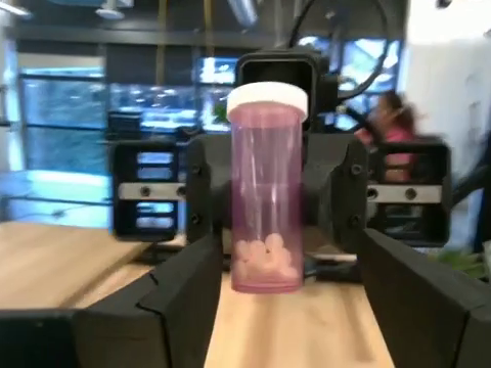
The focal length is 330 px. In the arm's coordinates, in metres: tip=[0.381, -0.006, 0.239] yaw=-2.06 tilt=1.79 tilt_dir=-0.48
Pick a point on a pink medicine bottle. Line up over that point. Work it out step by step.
Pink medicine bottle: pixel (266, 194)
Spot straight below the gripper: (289, 244)
Offset right in the image ≈ -0.009 m
Offset up in the image ≈ -0.013 m, ignoring height (the point only appears above the landing spot because of the viewpoint)
Image right, in the arm's axes = (cos(yaw), sin(yaw)) = (cos(-2.06), sin(-2.06)) = (-0.470, -0.883)
Image up, in the arm's axes = (-sin(yaw), cos(yaw)) = (0.883, -0.470)
Move = offset right × image right + offset up × image up = -0.009 × (-0.470, -0.883) + (-0.013) × (0.883, -0.470) = (-0.007, 0.014) m
Target = tip + move = (0.381, -0.006) + (-0.007, 0.014) = (0.374, 0.008) m
Length of the move = √((-0.007)² + 0.014²) = 0.016 m
Already lined up (within 0.02 m)? 0.016 < 0.02, so yes
